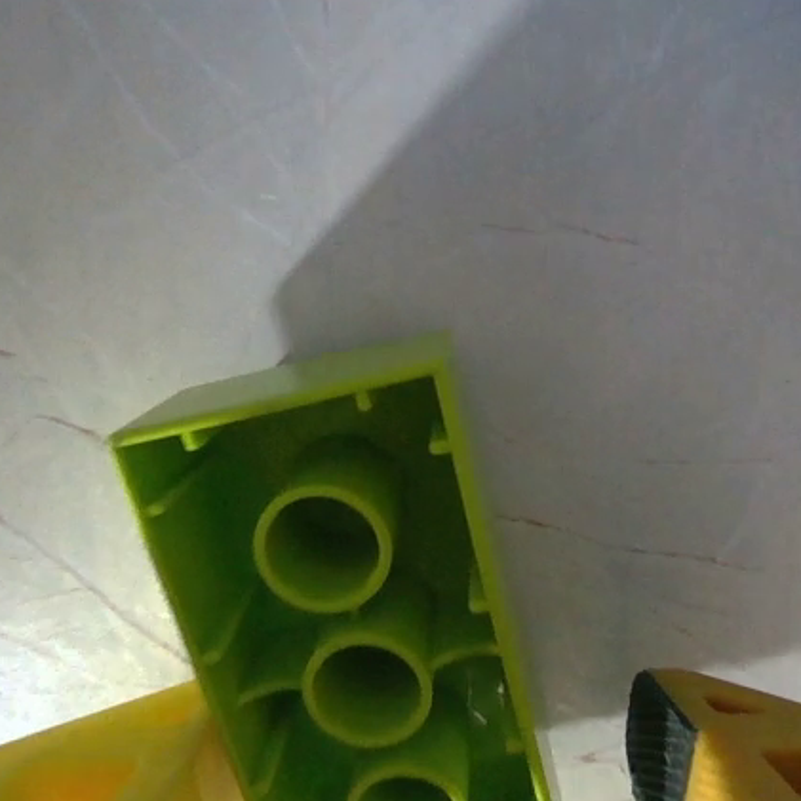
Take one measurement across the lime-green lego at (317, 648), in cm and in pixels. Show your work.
True span ≈ 3.1 cm
Endpoints: (199, 676), (505, 606)
Span in pixels = √((505 − 199)² + (676 − 606)²) = 314 px
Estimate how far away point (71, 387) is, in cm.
8.9
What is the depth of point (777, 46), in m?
0.075
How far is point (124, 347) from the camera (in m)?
0.088
